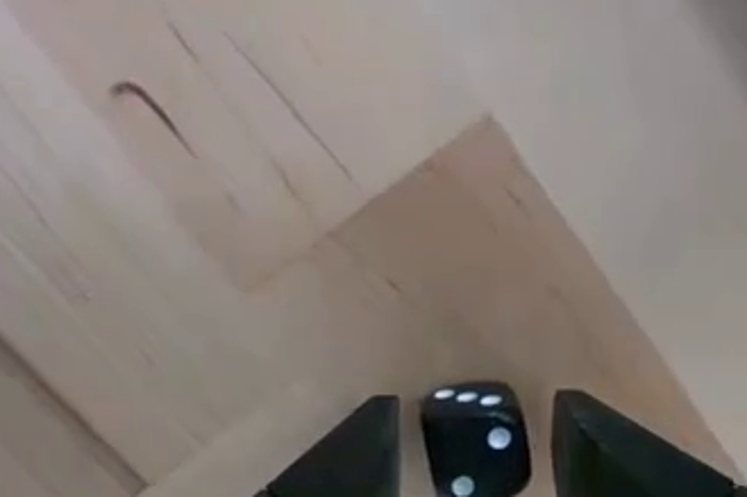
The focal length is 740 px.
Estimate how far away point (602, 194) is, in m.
0.110
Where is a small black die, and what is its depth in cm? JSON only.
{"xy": [473, 445], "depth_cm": 10.0}
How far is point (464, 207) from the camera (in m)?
0.109
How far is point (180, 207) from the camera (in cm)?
10.7
